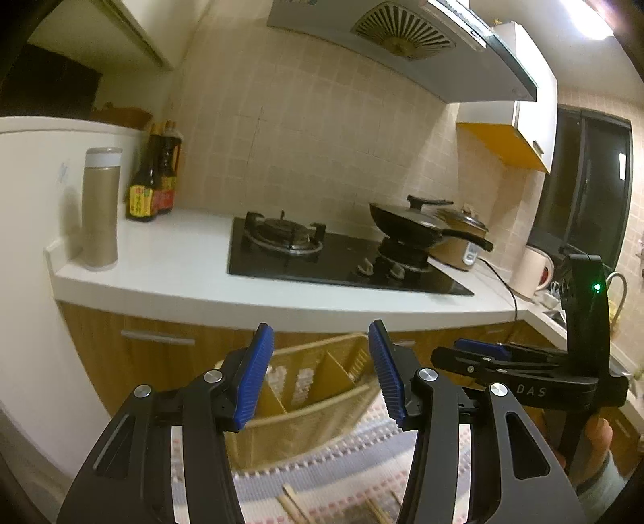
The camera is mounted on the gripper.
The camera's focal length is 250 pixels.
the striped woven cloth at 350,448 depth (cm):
28.1
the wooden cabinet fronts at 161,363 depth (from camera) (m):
0.369
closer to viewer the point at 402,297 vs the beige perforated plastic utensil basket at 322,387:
beige perforated plastic utensil basket at 322,387
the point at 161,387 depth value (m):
0.392
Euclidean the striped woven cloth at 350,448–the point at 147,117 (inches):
38.4
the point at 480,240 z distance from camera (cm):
52.5
